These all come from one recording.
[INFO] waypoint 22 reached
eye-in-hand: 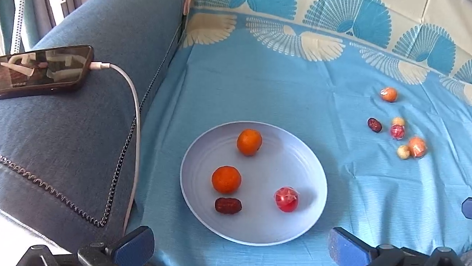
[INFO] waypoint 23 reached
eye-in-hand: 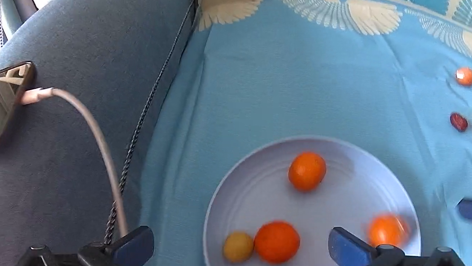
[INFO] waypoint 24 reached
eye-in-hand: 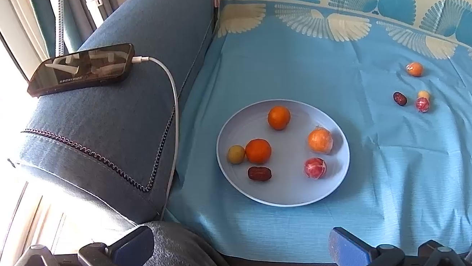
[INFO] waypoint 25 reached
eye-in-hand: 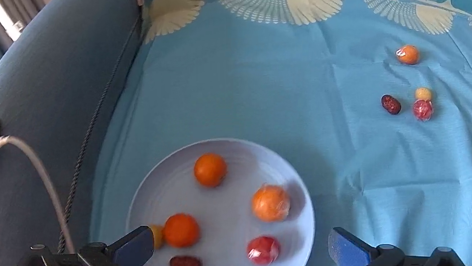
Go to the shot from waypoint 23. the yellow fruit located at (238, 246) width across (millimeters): 26
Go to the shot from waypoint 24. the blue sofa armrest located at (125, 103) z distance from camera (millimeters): 310
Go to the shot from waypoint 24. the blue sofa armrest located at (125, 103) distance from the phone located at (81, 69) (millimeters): 90
